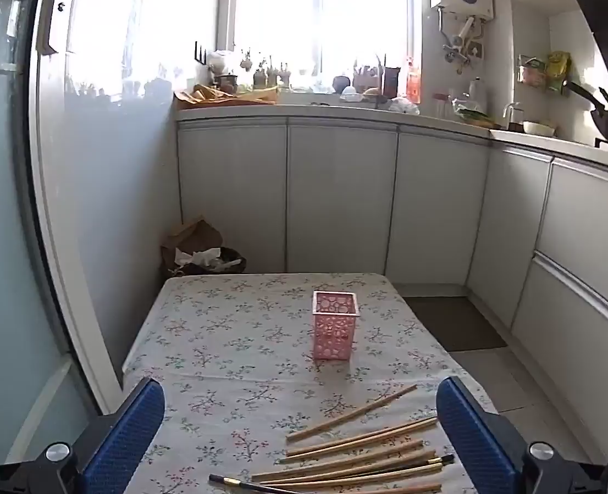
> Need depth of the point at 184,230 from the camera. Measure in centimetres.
106.0 centimetres
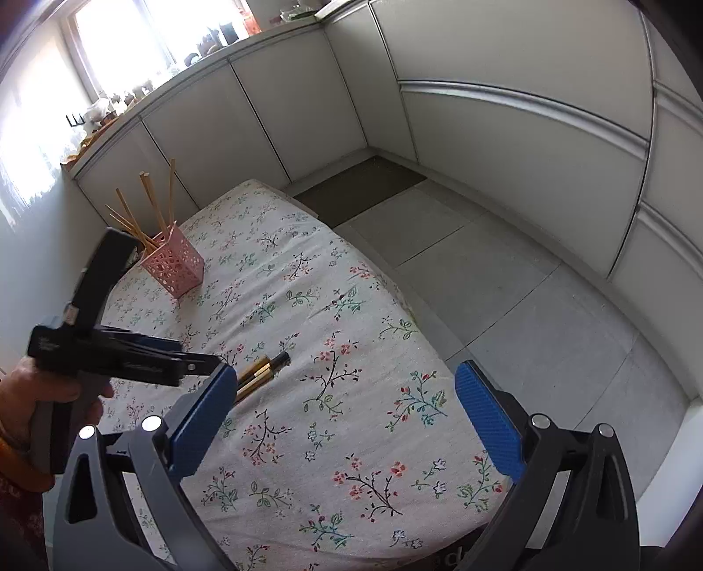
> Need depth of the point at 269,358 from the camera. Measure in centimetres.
27.0 centimetres
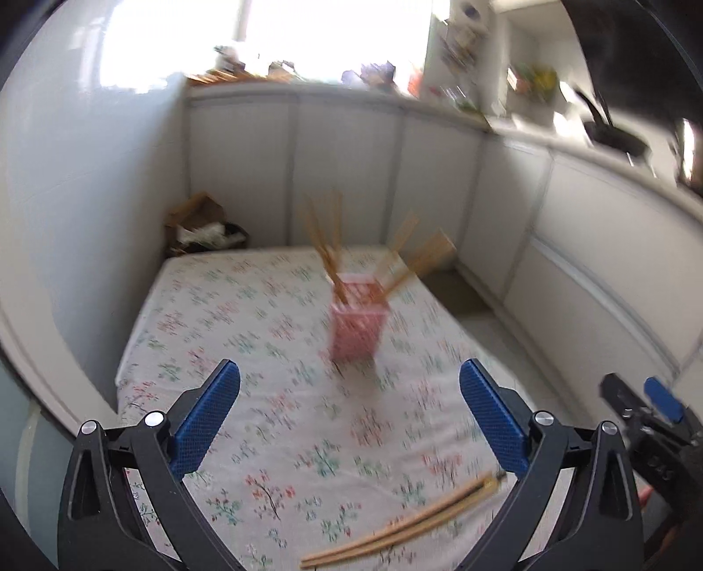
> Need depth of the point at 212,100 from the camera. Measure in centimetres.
67.4 centimetres
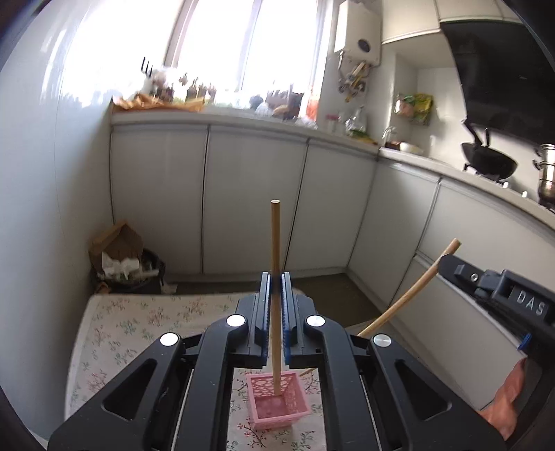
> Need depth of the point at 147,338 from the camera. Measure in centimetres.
34.0 centimetres
